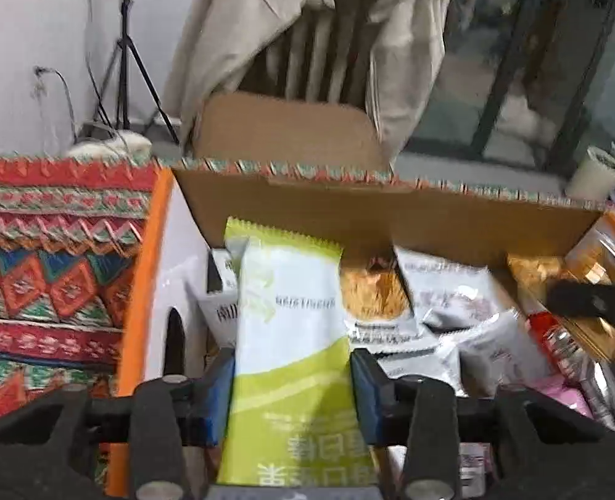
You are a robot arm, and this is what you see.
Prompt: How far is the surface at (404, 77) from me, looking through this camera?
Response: 96.8 cm.

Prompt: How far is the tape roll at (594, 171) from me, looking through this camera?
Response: 178.4 cm.

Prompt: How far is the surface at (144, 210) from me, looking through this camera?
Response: 31.8 cm.

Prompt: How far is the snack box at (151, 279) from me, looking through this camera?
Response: 18.6 cm.

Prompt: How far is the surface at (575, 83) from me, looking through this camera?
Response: 192.3 cm.

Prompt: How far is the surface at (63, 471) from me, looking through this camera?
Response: 5.9 cm.

